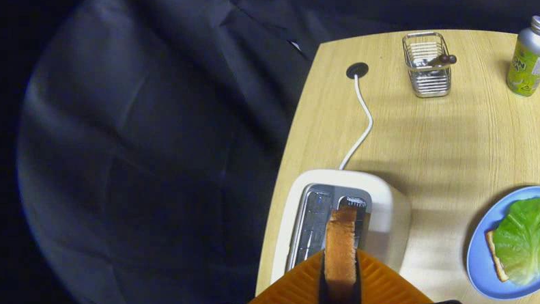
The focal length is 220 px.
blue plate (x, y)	x=479, y=249
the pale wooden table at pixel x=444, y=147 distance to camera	0.283 m
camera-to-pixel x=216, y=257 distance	0.657 m
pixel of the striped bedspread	can't see any striped bedspread
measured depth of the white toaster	0.173 m
